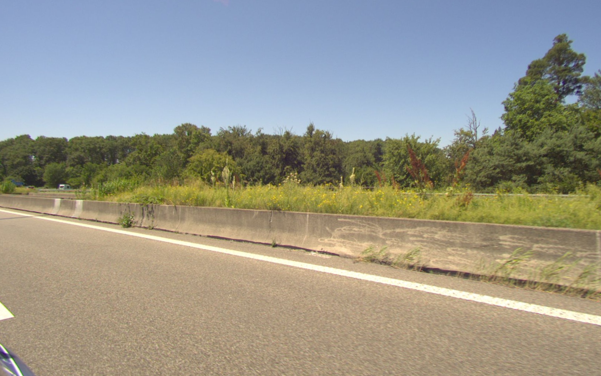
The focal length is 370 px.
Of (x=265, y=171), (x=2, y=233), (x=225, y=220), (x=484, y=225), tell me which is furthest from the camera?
(x=265, y=171)

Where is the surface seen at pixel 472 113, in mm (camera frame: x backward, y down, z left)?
(-51125, -10194, -24089)

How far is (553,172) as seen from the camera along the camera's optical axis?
33127 millimetres

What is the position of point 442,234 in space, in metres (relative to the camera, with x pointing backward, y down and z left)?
(-6.12, 0.75, -2.37)

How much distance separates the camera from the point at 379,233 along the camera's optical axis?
6.88 metres

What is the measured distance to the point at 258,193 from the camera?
10972 millimetres

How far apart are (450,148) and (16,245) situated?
50761 mm

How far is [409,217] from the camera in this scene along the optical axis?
260 inches

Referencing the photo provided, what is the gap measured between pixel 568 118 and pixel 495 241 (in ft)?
143

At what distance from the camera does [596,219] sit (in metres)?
5.45

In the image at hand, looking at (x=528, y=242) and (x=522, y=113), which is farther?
(x=522, y=113)

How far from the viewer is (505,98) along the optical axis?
44.3 metres

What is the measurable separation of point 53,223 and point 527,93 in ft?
161

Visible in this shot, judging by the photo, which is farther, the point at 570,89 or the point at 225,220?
the point at 570,89

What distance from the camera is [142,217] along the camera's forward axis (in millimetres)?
12723

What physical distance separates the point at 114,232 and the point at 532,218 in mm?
10668

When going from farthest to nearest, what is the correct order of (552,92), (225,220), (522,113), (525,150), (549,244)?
1. (522,113)
2. (552,92)
3. (525,150)
4. (225,220)
5. (549,244)

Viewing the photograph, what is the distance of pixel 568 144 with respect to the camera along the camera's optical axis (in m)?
33.8

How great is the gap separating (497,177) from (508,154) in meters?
2.41

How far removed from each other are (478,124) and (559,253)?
53176 mm

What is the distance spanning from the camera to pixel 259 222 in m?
8.92

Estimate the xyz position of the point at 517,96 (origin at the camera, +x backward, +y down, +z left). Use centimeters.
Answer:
(-4284, -1040, -2547)

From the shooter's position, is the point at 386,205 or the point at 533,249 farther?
the point at 386,205
